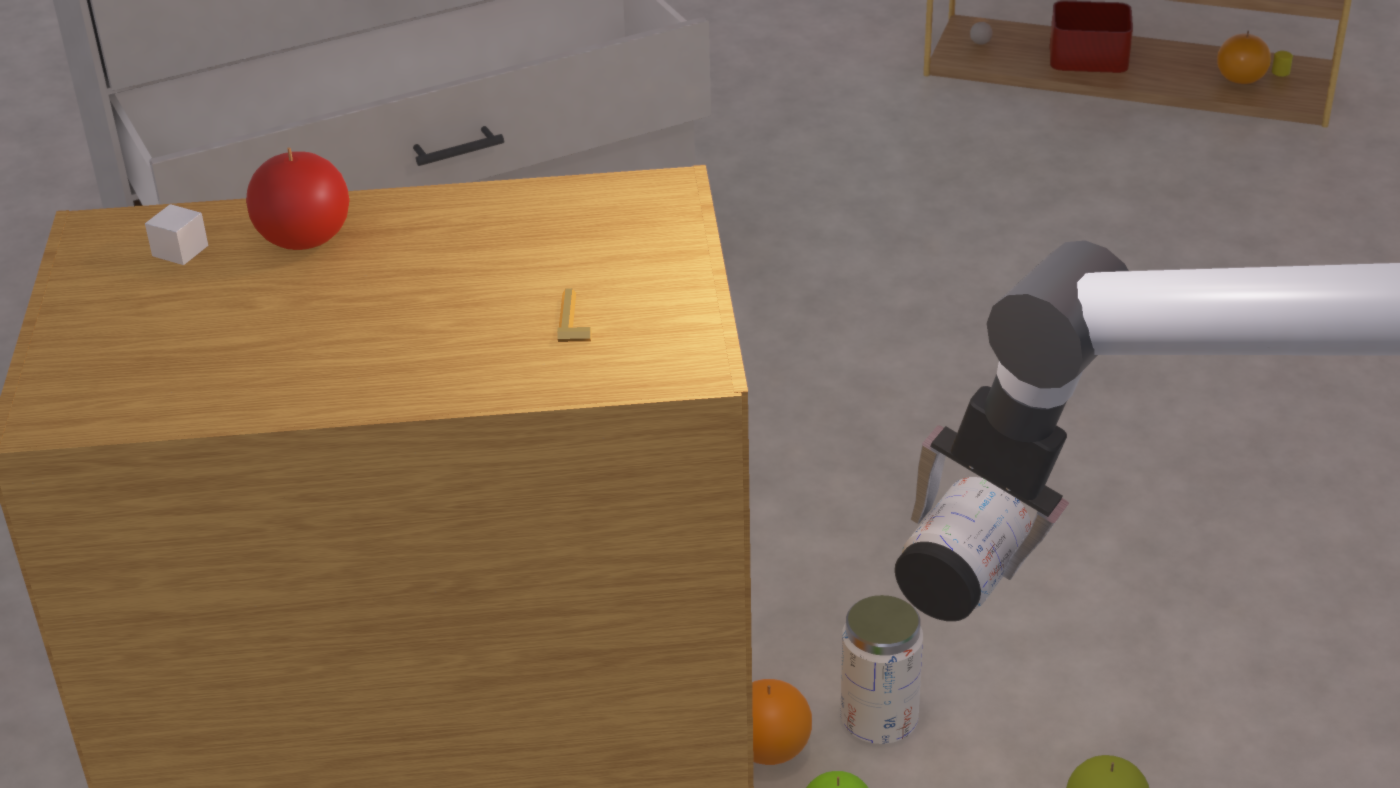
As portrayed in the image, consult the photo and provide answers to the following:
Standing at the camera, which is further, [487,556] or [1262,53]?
[1262,53]

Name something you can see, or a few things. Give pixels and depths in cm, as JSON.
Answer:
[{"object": "jar", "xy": [961, 549], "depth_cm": 162.0}, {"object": "cube", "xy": [176, 234], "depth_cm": 146.9}]

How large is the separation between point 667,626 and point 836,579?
0.733 meters

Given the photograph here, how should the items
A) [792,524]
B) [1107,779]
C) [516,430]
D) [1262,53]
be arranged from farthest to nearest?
[1262,53]
[792,524]
[1107,779]
[516,430]

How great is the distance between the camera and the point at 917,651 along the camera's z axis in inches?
75.69

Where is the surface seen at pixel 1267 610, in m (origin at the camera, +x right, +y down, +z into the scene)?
(0.598, 0.228, 2.120)

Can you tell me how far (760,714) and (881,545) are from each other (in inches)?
14.02

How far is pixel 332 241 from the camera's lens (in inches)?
59.29

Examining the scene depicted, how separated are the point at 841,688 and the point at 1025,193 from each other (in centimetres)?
103.8

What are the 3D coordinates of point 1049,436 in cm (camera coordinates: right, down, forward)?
(26.8, 3.3, 154.1)

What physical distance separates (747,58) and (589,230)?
1673mm

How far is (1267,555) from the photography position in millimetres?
2188

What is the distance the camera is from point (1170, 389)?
2428mm

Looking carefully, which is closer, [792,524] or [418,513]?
[418,513]

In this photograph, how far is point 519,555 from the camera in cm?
140.8

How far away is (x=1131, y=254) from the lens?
2.663m

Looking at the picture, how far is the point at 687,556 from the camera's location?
1.424m

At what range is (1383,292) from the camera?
1.276 meters
